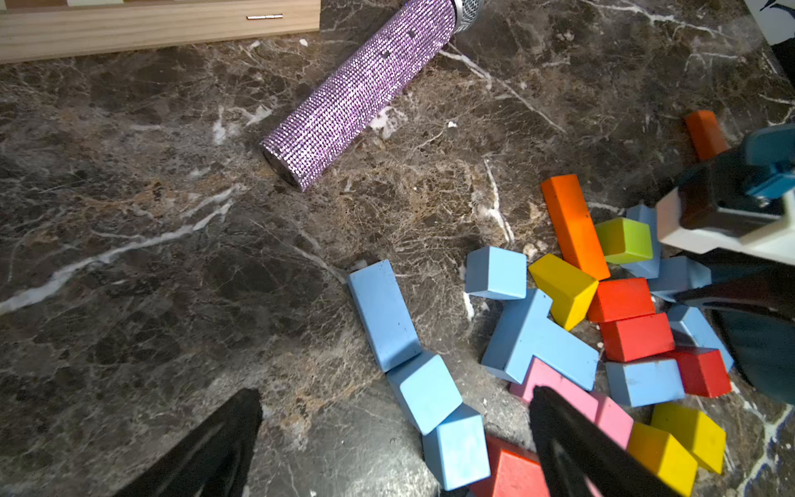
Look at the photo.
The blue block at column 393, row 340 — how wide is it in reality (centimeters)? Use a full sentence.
Edge to edge, the blue block at column 393, row 340 spans 3.0 cm.
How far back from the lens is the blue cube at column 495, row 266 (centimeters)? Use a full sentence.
From the viewpoint of this photo, the blue cube at column 495, row 266 is 18.8 cm away.
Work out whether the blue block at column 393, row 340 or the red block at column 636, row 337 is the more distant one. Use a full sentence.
Between the blue block at column 393, row 340 and the red block at column 636, row 337, the object deeper in the scene is the red block.
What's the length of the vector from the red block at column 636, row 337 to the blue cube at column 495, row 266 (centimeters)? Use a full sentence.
The red block at column 636, row 337 and the blue cube at column 495, row 266 are 14.4 cm apart.
